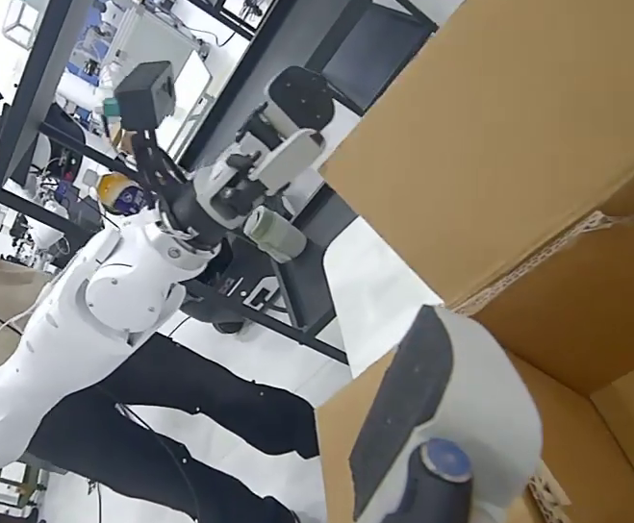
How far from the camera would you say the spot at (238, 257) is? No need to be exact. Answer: 145 centimetres.
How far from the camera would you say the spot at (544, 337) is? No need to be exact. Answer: 33 centimetres.
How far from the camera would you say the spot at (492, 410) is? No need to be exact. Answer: 9 centimetres.
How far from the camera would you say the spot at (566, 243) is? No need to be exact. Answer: 29 centimetres.
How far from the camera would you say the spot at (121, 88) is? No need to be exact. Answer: 33 centimetres.
